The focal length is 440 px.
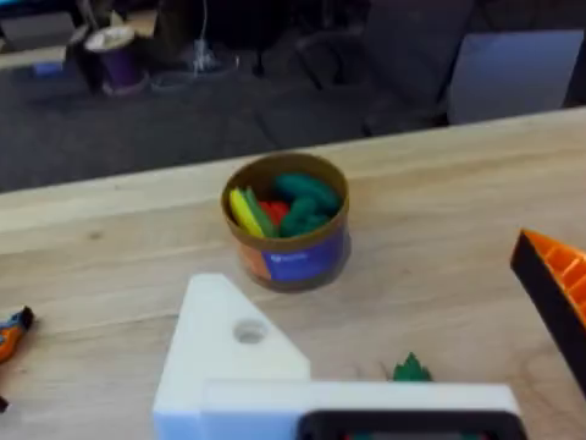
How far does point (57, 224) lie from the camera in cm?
63.0

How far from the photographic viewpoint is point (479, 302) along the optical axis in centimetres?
46.4

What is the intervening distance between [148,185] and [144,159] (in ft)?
5.697

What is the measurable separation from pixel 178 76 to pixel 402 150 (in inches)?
99.54

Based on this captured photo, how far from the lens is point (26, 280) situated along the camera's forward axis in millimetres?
561

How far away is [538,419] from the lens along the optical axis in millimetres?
375

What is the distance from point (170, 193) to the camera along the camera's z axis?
648mm

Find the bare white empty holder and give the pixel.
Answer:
(231, 348)

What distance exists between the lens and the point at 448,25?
1.159 metres

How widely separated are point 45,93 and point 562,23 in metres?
3.142

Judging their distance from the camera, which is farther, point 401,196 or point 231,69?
point 231,69

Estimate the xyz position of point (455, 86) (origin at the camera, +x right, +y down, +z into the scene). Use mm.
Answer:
(562, -460, 1519)

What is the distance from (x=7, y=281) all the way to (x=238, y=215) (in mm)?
320

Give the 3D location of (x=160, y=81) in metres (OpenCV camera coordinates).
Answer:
(-0.837, -0.877, 2.854)

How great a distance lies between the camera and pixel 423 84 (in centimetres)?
127.5

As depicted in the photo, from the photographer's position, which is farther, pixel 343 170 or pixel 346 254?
pixel 343 170

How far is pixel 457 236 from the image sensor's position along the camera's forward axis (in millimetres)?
531

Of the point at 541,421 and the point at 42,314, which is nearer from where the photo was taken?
the point at 541,421
